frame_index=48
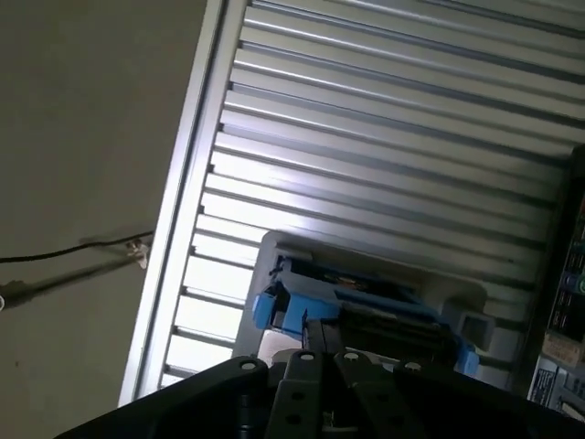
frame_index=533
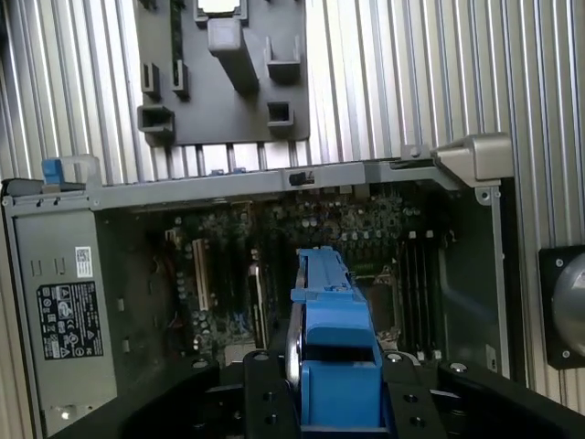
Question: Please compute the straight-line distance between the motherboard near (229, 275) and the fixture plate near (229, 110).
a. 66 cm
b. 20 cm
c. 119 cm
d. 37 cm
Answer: b

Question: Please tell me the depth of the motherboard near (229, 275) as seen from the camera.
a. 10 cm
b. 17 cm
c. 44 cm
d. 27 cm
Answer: c

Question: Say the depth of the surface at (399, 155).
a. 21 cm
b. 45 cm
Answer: b

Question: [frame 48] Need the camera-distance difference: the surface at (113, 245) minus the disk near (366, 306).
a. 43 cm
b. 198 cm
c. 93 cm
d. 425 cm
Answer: c

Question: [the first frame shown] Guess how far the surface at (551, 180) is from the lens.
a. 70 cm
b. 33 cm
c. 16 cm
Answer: b

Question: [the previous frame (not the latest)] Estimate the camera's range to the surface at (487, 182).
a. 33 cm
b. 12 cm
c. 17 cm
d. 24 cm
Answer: a

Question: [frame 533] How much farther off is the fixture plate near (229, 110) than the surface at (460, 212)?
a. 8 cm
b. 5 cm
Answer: a

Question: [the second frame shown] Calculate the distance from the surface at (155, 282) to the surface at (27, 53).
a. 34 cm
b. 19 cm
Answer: a

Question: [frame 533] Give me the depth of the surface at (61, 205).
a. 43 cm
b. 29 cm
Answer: b

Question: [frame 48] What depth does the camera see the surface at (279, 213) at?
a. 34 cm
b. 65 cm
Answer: a

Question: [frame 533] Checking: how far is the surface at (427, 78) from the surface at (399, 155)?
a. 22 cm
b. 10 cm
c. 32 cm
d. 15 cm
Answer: b

